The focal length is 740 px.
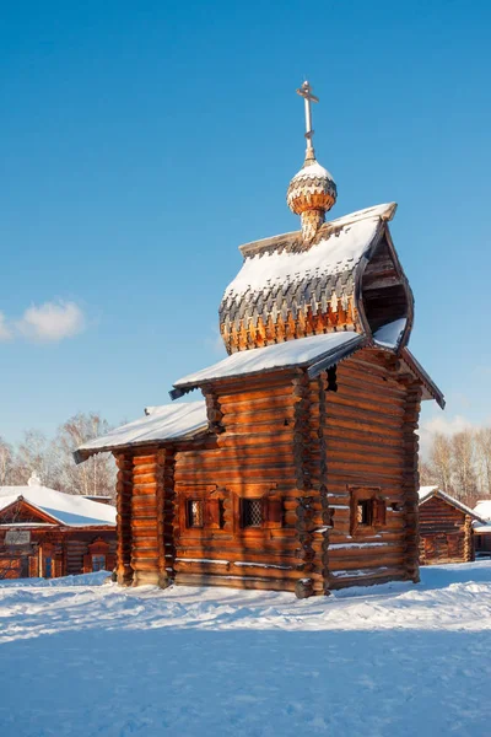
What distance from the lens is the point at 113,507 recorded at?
35562 mm

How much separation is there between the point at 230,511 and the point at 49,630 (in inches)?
242

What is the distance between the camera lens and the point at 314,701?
6941 millimetres

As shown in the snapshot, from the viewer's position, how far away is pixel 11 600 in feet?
50.2

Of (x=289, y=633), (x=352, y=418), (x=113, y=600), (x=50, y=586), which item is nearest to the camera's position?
(x=289, y=633)

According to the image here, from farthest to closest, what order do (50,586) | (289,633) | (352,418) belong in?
(50,586)
(352,418)
(289,633)

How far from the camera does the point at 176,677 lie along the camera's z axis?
7980 mm

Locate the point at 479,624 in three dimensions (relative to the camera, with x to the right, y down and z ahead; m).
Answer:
(3.63, 3.97, 11.55)

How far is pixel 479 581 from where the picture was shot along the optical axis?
1808 cm

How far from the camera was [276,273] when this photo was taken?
19.3m

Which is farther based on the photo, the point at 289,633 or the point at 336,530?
the point at 336,530

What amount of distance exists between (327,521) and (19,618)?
6.20m

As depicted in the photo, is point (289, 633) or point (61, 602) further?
point (61, 602)

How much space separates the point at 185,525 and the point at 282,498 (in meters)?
3.16

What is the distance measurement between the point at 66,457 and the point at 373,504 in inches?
1824

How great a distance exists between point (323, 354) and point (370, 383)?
3182mm

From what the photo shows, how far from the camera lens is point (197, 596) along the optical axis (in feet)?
51.8

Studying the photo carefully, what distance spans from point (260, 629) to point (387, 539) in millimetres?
7493

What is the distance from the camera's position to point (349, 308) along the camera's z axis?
677 inches

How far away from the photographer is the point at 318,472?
15.3 meters

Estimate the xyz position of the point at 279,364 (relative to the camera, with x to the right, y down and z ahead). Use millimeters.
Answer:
(694, -88, 15297)

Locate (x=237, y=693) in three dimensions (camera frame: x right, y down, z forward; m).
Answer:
(-0.08, 3.17, 7.27)

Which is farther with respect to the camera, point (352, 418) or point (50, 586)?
point (50, 586)
